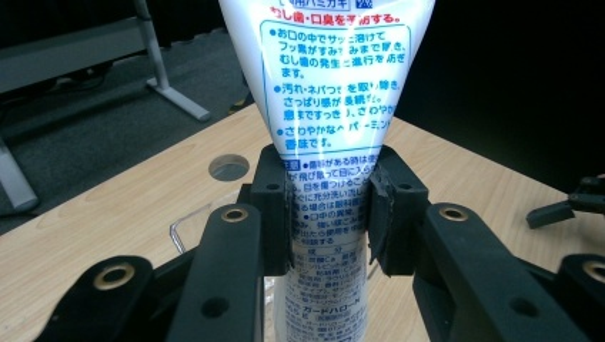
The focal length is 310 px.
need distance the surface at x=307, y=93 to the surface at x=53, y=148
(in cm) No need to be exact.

About 153 cm.

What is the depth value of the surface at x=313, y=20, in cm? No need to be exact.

About 8 cm.

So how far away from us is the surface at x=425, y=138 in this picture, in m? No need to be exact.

About 0.44 m.

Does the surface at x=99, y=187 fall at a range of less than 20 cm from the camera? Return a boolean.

False

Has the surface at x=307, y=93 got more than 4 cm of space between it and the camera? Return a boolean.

True

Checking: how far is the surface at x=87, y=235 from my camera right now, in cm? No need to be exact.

About 30 cm.

